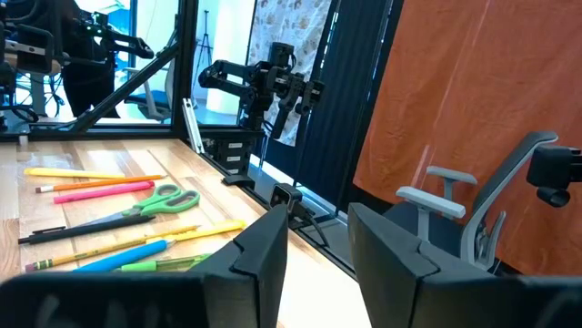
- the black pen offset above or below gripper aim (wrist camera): down by 13.2cm
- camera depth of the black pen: 33.7cm
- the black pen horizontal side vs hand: left
